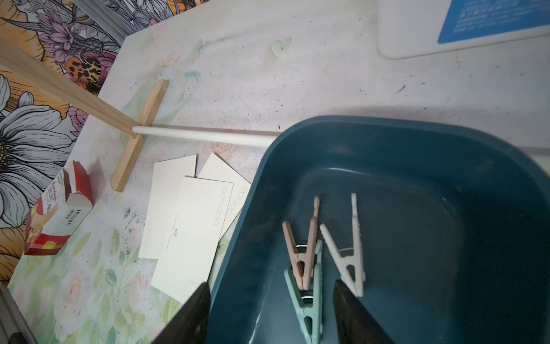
Aligning with the dark teal tray at (387, 134). Lateral correction? Vertical correction? (Unit: cm) Digits only. Count right and down as positive. -> [8.0, -5.4]
How much more forward travel do the fingers need to be level with the dark teal tray at (387, 134)? (Unit: cm) Digits only. -> 7.1
